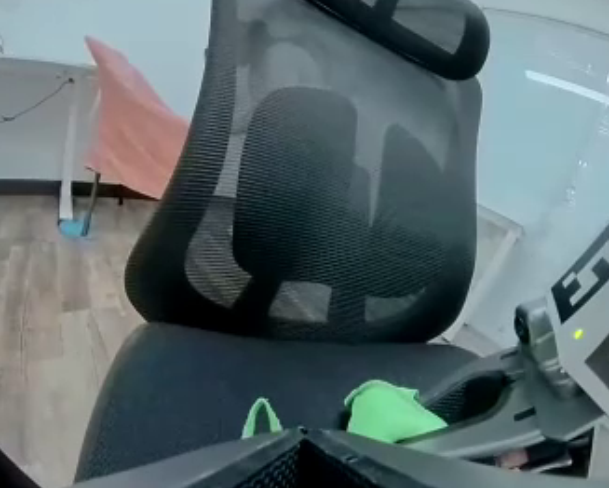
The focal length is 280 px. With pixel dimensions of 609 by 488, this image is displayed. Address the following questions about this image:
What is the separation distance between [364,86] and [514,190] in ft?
6.394

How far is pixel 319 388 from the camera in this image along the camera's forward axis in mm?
239

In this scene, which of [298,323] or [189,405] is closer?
[189,405]

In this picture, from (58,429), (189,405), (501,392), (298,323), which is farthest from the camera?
(58,429)

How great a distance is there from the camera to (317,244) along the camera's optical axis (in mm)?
337

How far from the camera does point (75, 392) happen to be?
510 mm

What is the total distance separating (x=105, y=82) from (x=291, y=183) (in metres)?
1.189

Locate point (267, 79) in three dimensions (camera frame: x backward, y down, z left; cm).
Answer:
(-31.3, -19.3, 4.2)

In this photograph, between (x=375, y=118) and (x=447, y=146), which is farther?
(x=447, y=146)

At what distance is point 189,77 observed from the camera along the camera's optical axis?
173.5cm

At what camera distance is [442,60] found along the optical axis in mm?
429

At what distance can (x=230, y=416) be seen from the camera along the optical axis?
0.557 feet

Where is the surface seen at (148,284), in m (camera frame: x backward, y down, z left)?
(-0.268, 0.037, 0.163)

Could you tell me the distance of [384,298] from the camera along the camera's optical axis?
38.6 cm

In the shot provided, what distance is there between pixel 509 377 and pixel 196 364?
232 mm

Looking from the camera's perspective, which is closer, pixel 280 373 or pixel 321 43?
pixel 280 373

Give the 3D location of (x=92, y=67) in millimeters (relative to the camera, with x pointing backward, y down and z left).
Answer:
(-1145, -935, 1048)

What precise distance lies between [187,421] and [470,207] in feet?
1.587

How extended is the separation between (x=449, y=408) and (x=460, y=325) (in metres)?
1.725

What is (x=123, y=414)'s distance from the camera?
0.438ft

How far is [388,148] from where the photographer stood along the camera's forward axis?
383 millimetres

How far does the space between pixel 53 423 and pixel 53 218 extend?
1287mm

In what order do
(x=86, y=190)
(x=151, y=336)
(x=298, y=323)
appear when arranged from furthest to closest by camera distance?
(x=86, y=190) → (x=298, y=323) → (x=151, y=336)
